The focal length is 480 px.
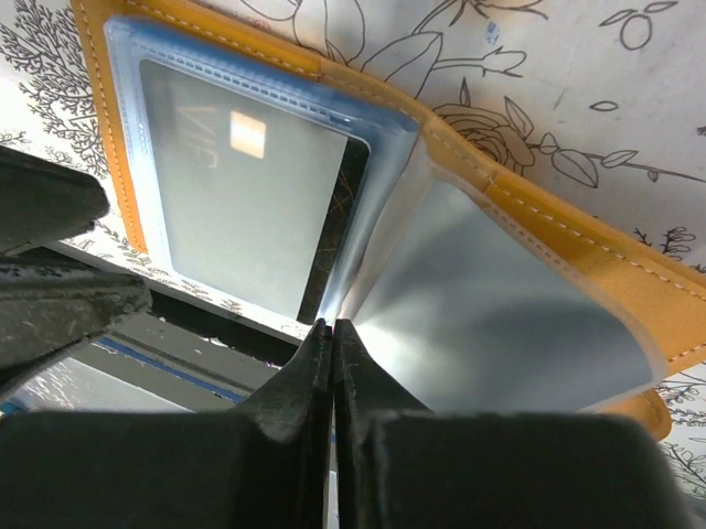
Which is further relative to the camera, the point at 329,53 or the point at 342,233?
the point at 342,233

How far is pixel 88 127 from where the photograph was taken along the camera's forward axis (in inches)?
5.60

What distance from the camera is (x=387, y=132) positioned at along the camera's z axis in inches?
3.87

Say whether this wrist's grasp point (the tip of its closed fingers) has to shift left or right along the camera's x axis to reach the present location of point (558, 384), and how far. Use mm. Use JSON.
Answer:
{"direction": "right", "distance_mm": 51}

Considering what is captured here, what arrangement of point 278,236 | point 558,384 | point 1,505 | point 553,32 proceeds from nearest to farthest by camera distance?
point 1,505, point 553,32, point 558,384, point 278,236

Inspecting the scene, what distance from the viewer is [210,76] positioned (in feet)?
0.33

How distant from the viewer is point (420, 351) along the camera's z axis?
0.13m

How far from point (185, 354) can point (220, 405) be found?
0.05m

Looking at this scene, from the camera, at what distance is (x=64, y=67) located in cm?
12.7

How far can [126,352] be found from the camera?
0.28m

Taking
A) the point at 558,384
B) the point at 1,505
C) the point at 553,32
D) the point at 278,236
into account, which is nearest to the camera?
the point at 1,505

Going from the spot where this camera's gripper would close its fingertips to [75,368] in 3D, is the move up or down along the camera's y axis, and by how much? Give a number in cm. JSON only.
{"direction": "down", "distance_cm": 5.8}

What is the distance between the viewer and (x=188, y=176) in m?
0.13

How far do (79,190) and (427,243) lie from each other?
0.271 ft

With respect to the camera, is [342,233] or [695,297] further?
[342,233]

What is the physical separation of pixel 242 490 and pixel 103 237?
0.19 meters

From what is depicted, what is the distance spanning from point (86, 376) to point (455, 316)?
33.5 cm

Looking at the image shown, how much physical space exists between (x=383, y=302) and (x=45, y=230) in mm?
88

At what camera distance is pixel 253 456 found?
35mm

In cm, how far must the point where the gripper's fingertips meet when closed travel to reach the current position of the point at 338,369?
4.6

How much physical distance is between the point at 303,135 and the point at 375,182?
0.02 meters

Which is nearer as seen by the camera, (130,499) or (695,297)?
(130,499)

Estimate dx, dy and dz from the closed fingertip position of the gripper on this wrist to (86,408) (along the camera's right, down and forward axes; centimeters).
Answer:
(-25.3, 12.0, 30.0)

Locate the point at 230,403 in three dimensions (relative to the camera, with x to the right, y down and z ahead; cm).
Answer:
(-7.4, 8.4, 28.3)

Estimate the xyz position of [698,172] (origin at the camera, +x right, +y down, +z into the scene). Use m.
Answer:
(0.067, -0.018, 0.094)

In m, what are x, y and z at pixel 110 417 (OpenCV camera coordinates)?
(-0.017, 0.011, 0.033)

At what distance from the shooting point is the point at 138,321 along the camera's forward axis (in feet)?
0.80
